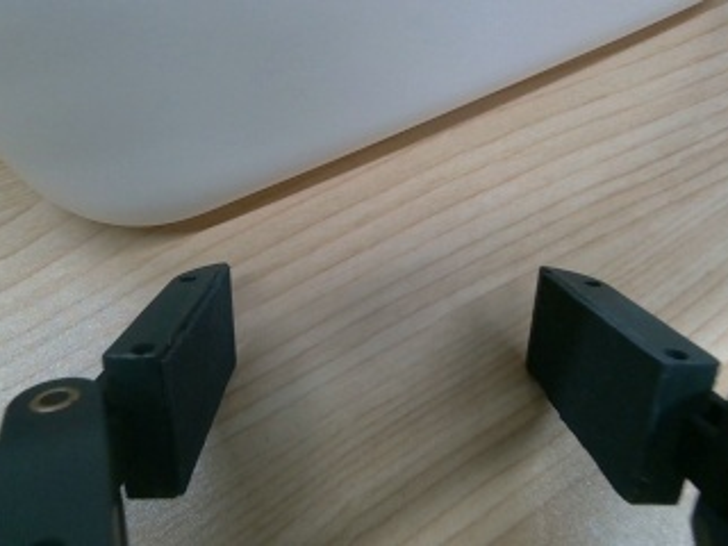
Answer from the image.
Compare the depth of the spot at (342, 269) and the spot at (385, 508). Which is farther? spot at (342, 269)
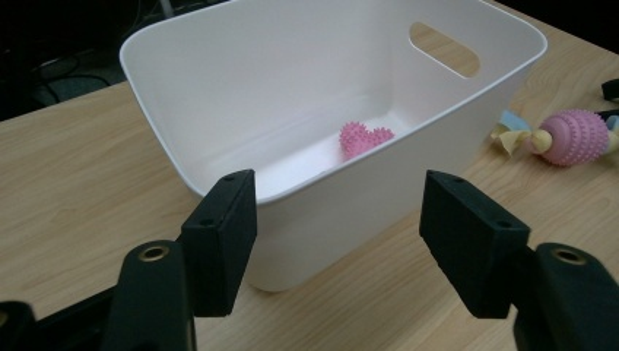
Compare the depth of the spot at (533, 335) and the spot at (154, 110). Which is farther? spot at (154, 110)
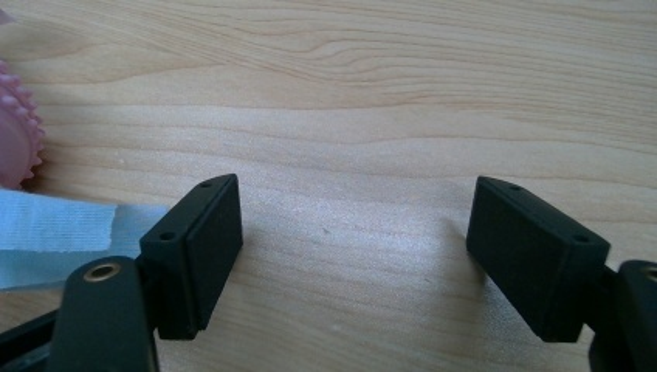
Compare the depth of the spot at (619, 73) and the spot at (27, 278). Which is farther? spot at (619, 73)
